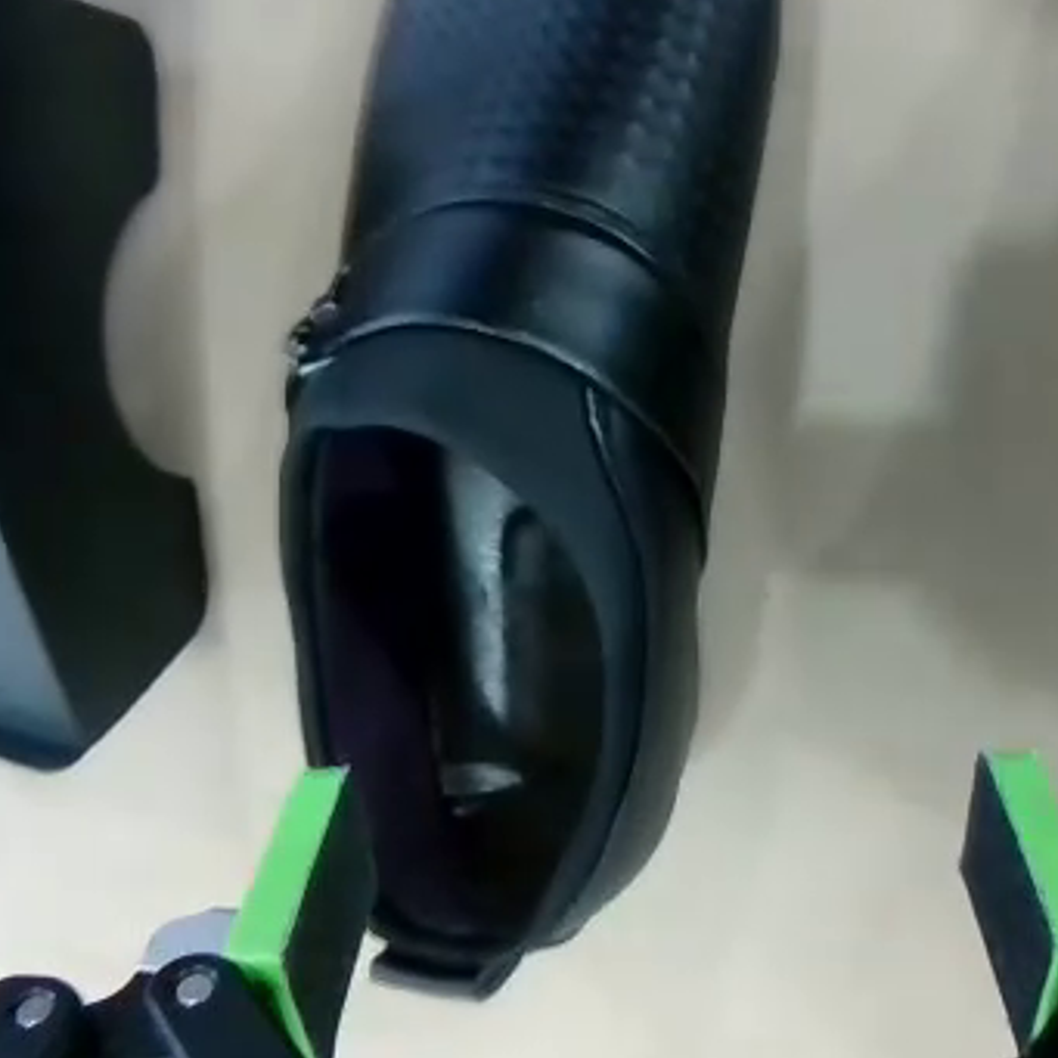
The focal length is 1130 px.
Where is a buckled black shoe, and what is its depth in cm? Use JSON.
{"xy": [510, 383], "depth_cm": 15.6}
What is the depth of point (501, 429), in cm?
15.4
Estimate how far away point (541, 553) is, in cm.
18.7
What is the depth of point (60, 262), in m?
0.23
